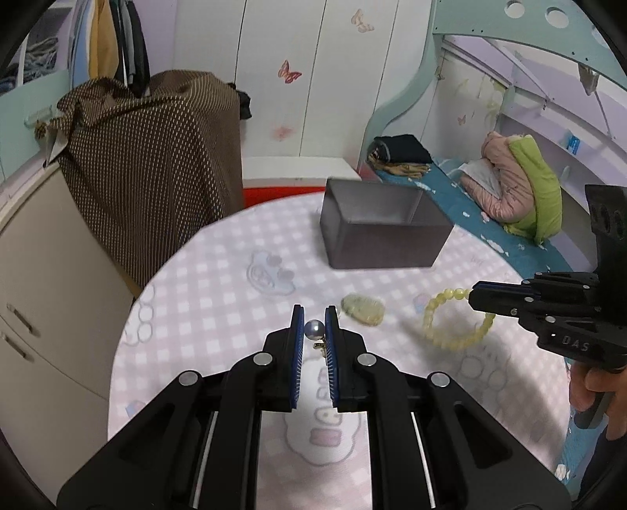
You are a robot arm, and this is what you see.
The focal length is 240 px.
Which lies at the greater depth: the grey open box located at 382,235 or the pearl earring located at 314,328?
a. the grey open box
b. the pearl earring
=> a.
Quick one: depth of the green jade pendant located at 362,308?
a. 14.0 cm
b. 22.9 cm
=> b.
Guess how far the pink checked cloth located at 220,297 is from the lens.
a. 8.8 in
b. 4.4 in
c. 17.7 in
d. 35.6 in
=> a.
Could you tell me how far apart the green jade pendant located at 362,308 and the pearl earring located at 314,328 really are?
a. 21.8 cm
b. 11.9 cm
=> b.
